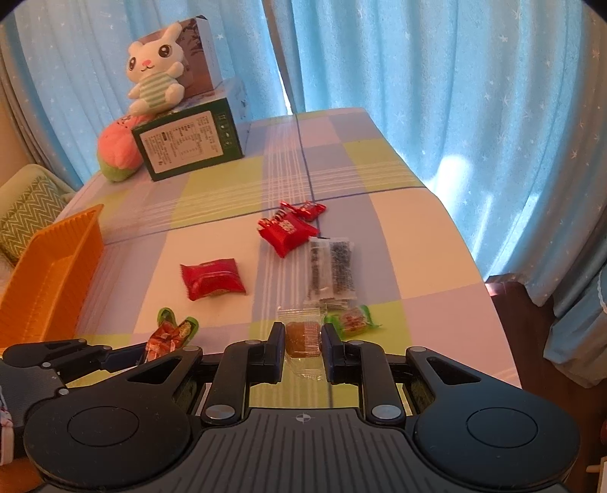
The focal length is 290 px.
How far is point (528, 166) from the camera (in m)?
0.59
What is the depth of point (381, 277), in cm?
28.9
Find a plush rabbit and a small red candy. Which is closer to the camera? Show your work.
Plush rabbit: pixel (154, 65), depth ≈ 38.2 cm
Small red candy: pixel (213, 278), depth ≈ 28.5 cm
Compare the depths: 28.5 < 38.2
Answer: small red candy
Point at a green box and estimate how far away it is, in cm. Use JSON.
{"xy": [205, 131], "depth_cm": 46.4}
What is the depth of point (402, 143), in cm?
73.1
